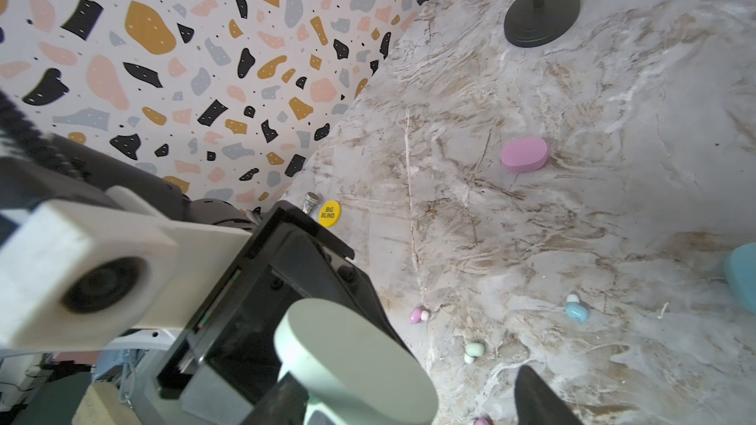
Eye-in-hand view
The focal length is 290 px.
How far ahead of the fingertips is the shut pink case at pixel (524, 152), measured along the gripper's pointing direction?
32.3 centimetres
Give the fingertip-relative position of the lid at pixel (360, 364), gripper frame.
left: 1.6 centimetres, up: 0.9 centimetres, back: 0.1 centimetres
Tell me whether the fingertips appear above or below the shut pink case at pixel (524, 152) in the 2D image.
below
